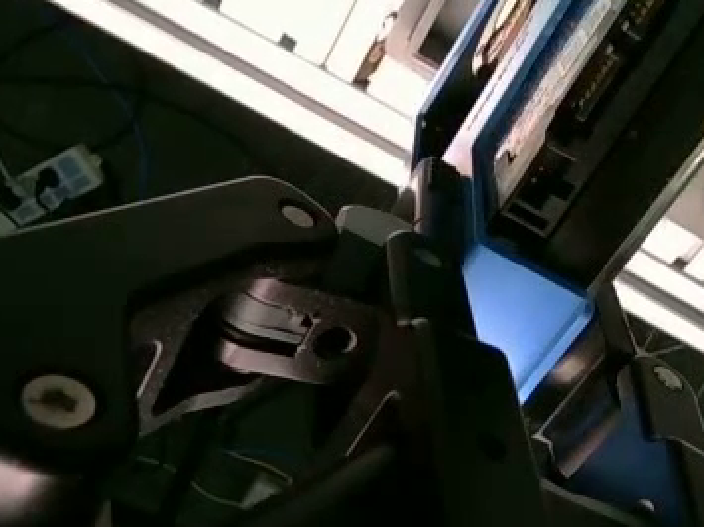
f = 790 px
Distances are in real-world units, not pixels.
need distance the point at (x=76, y=155) to the point at (x=346, y=82)
Answer: 105.5 centimeters
Can you measure the point at (x=433, y=395) to the point at (x=534, y=492)?
Answer: 1.5 centimeters
I want to know how far the point at (x=72, y=86) is from the camera.
Answer: 131.2 centimeters
What depth would a depth sensor at the camera report for the point at (x=534, y=492)?
Answer: 7.8 centimeters
Estimate the camera's range to the point at (x=346, y=82).
Answer: 40.1 centimeters
